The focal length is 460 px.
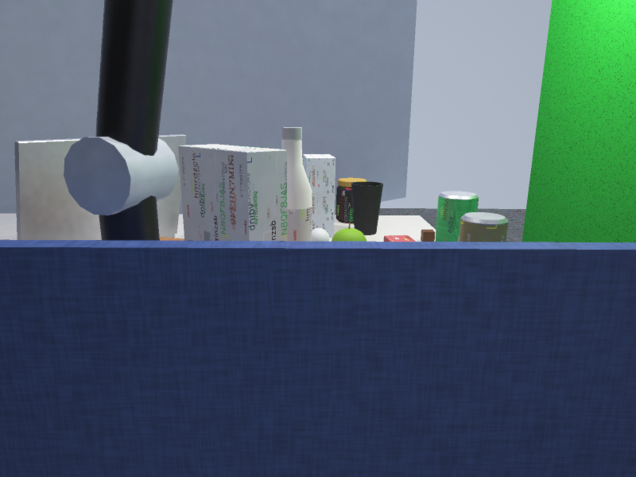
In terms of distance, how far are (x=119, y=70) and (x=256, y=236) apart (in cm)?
24.0

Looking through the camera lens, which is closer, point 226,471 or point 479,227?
point 226,471

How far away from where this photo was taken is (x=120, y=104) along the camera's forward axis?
1.350ft

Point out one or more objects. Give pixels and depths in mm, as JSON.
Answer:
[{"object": "box", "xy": [321, 190], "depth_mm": 941}, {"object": "cup", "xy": [366, 206], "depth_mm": 970}]

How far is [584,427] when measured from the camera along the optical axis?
371 mm

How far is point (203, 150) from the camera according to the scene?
0.601 m

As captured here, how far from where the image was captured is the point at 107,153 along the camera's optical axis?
412 millimetres

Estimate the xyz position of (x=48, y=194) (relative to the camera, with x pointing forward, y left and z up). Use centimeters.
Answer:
(66.4, 39.0, 6.4)

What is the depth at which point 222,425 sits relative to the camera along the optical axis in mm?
366

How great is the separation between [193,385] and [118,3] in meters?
0.323

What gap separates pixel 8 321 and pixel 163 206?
0.576 meters

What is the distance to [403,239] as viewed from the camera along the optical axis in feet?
2.635

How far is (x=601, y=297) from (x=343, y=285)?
0.635 feet

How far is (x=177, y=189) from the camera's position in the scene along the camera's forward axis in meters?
0.923

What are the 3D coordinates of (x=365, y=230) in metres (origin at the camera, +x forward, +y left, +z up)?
(0.989, -0.102, 0.018)

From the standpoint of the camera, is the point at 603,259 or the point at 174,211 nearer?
the point at 603,259

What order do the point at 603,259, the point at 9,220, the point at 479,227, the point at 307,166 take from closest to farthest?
the point at 603,259
the point at 479,227
the point at 307,166
the point at 9,220

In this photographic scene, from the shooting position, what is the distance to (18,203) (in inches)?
24.79
